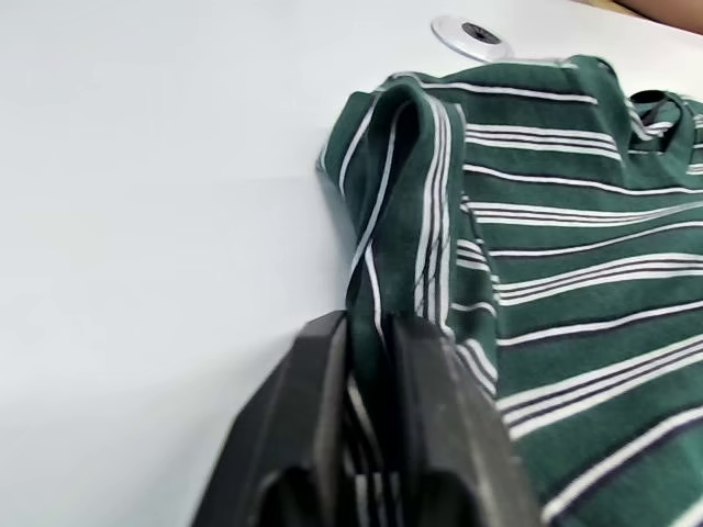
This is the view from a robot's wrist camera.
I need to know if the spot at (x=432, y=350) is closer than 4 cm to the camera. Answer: Nope.
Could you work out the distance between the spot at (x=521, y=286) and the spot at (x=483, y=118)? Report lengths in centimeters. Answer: 8.6 cm.
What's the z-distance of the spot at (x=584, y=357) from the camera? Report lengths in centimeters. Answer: 11.2 cm.
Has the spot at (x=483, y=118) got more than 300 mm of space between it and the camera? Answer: Nope.
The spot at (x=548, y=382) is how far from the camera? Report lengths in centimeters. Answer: 10.5 cm.
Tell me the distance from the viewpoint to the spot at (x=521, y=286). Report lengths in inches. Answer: 4.9 in.
